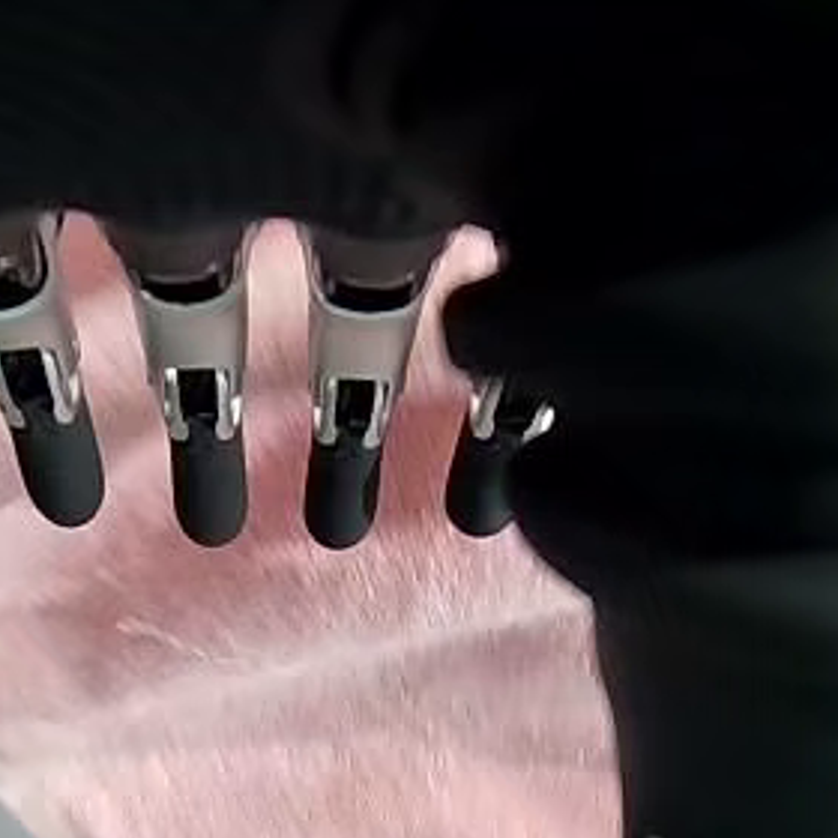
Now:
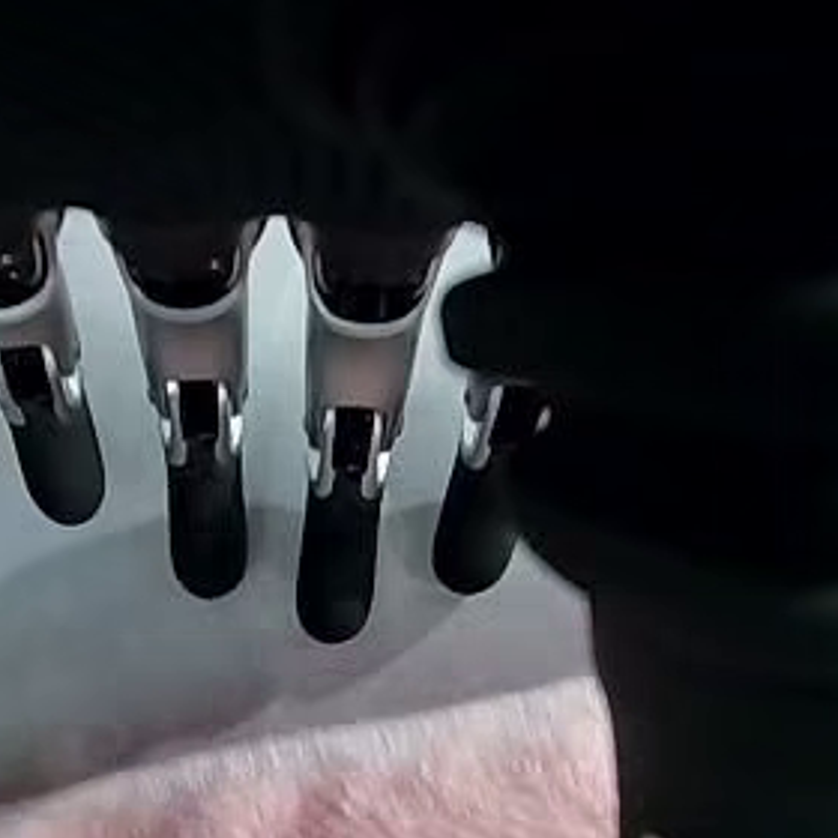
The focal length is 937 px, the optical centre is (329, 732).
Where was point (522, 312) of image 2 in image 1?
on the gripper
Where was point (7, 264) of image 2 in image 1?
on the gripper
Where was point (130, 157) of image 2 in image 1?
on the gripper
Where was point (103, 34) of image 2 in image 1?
on the gripper
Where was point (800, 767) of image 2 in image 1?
on the gripper
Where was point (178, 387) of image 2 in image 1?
on the gripper
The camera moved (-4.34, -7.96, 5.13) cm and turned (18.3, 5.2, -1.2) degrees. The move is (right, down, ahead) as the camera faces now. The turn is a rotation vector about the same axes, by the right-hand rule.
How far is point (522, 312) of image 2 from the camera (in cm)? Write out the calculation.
Same point in image 1: it moves with the camera, so can't triangulate
Depth ≈ 6.4 cm
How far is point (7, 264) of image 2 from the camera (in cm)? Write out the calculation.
Same point in image 1: it moves with the camera, so can't triangulate
Depth ≈ 10.4 cm
